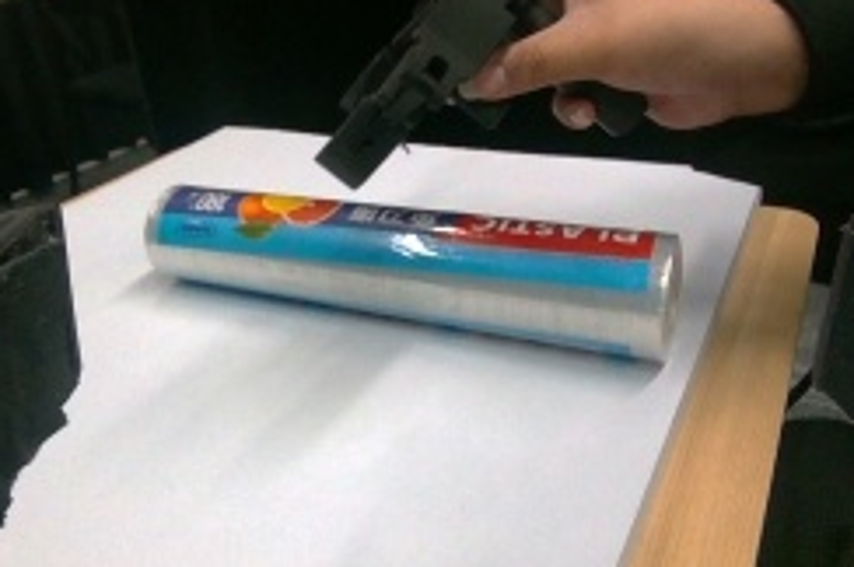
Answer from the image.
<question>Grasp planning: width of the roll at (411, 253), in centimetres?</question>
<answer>5.6</answer>
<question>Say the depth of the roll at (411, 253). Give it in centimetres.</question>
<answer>38.6</answer>
